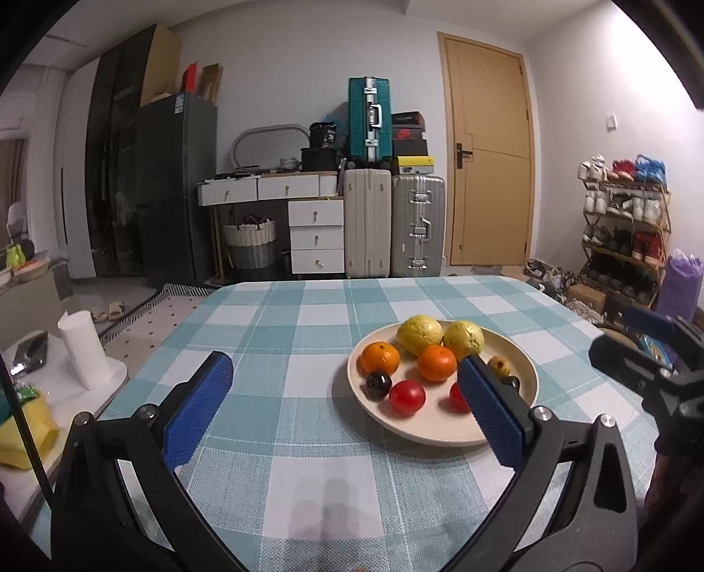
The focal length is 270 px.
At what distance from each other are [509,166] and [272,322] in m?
2.831

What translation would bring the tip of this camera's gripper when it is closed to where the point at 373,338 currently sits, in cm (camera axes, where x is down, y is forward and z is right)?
(5.0, 23.1, 3.8)

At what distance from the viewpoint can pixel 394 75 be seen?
6.214 feet

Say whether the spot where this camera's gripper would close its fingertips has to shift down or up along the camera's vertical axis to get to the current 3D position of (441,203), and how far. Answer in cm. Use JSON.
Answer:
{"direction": "up", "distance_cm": 51.0}

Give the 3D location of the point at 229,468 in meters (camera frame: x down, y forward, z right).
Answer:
(0.174, 0.182, -0.106)

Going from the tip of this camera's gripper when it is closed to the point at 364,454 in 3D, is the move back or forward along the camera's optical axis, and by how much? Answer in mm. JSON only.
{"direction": "forward", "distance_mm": 80}

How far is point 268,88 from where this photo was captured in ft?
6.355

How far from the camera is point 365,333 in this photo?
42.6cm

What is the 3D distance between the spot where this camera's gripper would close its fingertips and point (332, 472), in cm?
15.0

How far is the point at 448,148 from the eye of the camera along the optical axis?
87.03 inches

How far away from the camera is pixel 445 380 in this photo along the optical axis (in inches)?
11.80

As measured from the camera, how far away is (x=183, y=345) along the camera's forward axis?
14.60 inches

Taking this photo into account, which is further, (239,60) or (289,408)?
(239,60)

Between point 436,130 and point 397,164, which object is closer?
point 397,164

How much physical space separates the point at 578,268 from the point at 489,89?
1980 millimetres

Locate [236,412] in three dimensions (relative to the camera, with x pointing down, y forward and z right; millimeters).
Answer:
(151, 253, -121)

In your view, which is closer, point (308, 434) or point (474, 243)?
point (308, 434)

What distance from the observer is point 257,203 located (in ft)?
6.559

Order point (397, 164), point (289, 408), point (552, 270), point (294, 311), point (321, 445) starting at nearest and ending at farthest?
point (321, 445), point (289, 408), point (294, 311), point (397, 164), point (552, 270)

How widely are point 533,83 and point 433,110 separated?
1518 mm

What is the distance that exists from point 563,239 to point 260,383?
2.907 metres

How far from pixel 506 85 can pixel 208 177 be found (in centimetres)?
312.9

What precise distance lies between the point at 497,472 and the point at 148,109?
288.3cm

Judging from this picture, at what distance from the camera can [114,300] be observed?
1771 millimetres

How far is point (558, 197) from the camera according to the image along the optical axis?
2046 millimetres

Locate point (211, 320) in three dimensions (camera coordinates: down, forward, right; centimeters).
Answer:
(8.2, 45.9, -25.1)

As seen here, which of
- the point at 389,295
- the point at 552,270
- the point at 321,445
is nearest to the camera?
the point at 321,445
